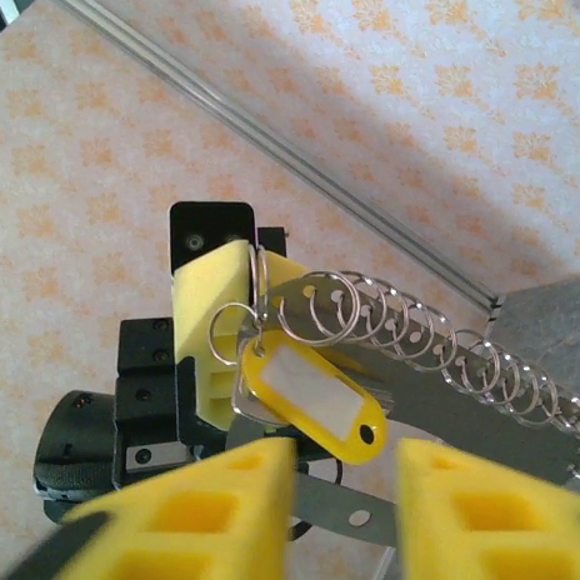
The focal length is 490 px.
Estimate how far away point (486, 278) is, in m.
0.916
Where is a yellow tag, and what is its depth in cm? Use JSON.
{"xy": [289, 376], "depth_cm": 14.9}
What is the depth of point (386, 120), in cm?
68.5
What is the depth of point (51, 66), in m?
0.768
